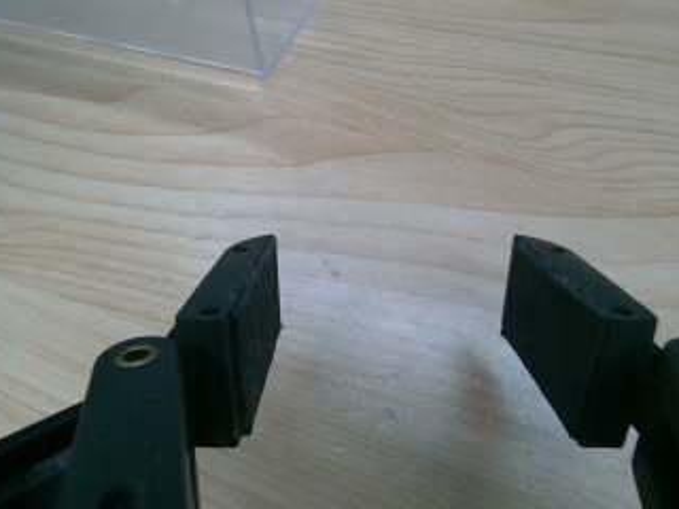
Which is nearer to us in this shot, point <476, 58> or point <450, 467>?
point <450, 467>
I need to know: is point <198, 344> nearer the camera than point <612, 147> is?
yes
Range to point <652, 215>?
around 140 millimetres
